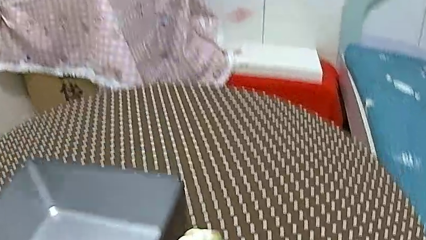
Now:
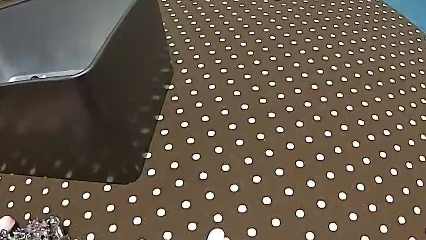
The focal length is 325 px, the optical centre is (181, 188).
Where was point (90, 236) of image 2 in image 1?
out of view
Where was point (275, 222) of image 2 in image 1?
out of view
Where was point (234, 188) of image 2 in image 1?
out of view
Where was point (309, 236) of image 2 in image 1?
out of view
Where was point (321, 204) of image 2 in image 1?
out of view
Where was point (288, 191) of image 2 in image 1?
out of view
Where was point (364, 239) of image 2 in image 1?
out of view
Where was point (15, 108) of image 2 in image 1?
out of view
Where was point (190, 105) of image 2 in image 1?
out of view
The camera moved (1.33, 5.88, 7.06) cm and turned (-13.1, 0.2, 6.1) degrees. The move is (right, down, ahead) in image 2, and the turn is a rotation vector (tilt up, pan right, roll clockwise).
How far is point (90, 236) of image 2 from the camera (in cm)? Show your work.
Match in image 1: out of view, so can't triangulate
Depth ≈ 15.0 cm
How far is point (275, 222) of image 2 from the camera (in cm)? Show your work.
Match in image 1: out of view, so can't triangulate
Depth ≈ 14.1 cm
